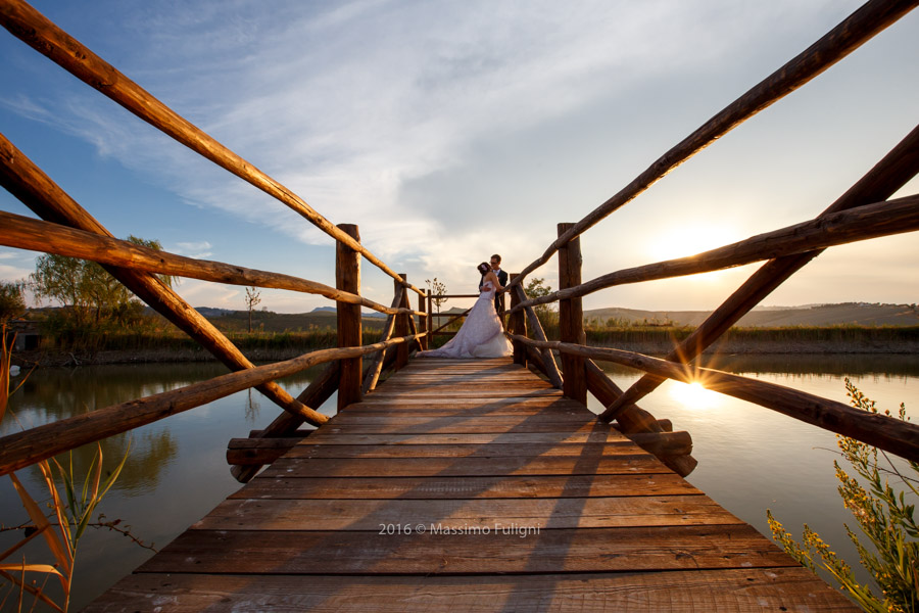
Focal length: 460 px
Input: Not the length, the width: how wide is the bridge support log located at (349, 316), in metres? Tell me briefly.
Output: Roughly 0.16 meters.
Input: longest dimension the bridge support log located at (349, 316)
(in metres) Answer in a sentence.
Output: That's around 1.43 meters.
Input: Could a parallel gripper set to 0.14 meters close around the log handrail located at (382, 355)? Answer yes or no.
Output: Yes
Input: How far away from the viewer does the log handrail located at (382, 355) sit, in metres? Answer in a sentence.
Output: It's about 4.43 meters away.
